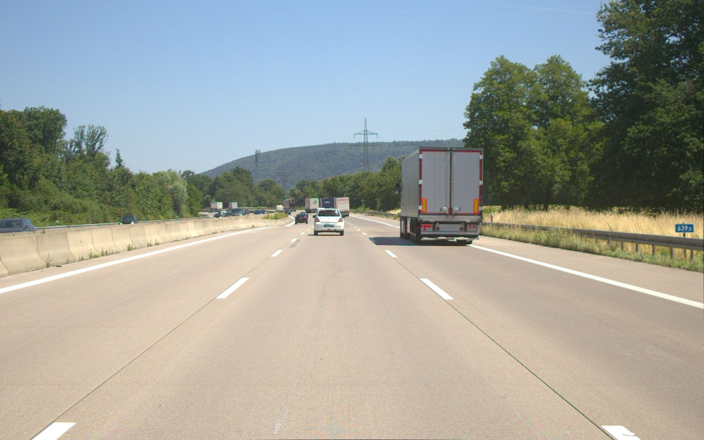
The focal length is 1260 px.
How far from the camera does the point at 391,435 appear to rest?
327 inches

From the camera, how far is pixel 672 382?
10844 millimetres

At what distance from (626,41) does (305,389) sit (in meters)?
60.0

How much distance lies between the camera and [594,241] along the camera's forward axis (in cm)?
4499

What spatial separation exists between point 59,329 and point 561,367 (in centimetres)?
654

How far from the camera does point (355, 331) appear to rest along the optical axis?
15253 mm

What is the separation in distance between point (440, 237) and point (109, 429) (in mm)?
41476

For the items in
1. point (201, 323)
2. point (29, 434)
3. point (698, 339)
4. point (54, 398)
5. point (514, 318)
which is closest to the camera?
point (29, 434)

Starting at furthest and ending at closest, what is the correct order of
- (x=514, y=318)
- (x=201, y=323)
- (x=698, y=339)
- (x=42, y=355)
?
(x=514, y=318) → (x=201, y=323) → (x=698, y=339) → (x=42, y=355)

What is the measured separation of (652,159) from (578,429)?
56.7 m

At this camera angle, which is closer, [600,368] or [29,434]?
[29,434]

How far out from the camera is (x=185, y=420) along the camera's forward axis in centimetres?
895

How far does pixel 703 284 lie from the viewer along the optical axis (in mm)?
25302

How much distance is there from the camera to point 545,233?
185 feet

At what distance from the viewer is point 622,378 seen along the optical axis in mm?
11175

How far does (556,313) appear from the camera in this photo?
1796 cm

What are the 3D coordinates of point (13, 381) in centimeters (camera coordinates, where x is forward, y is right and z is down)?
(1085, -291, 143)

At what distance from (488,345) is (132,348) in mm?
3884

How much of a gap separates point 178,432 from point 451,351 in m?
5.21

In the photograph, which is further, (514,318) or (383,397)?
(514,318)

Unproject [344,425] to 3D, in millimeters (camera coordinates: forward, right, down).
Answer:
(8859, -34, 1470)

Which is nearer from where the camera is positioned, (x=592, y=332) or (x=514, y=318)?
(x=592, y=332)

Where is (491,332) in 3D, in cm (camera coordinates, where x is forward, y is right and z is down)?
(1534, 173, 141)
